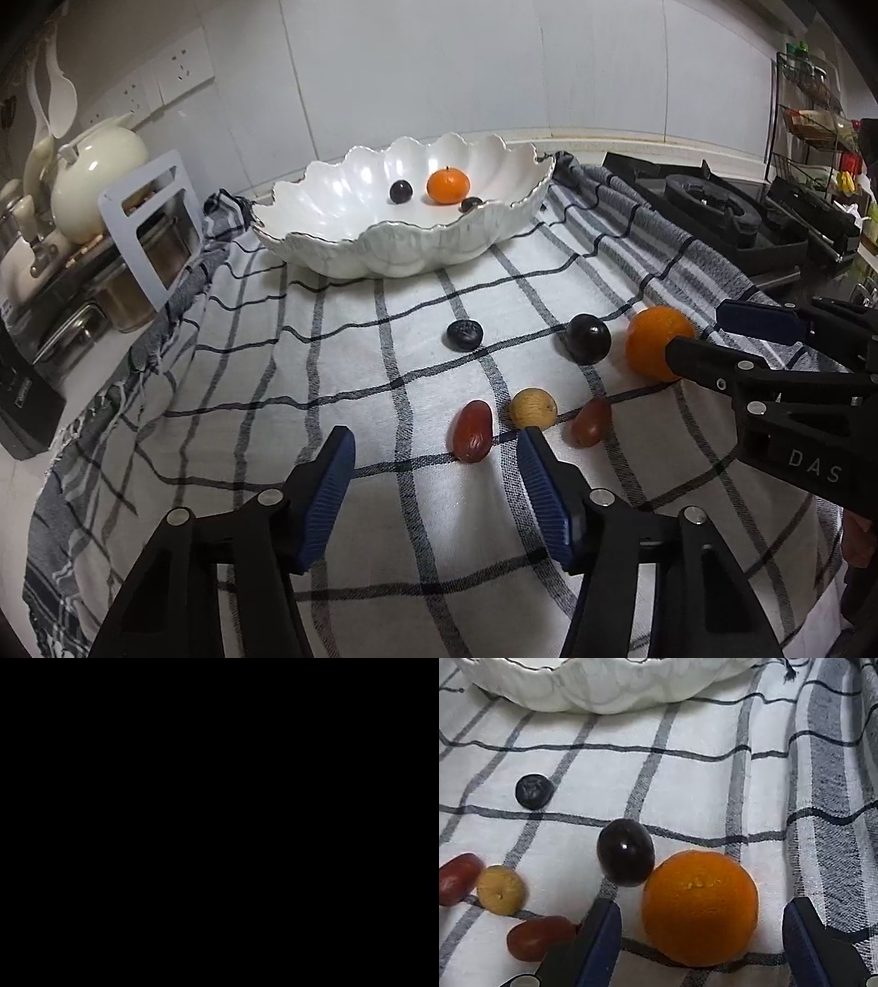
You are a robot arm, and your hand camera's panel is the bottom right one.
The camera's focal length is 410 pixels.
the dark plum at pixel [625, 852] depth value ... 17.1 cm.
distance between the orange at pixel [699, 909] and the dark plum at pixel [625, 852] ... 4.8 cm.
the dark plum at pixel [625, 852] width across ... 2.6 cm.
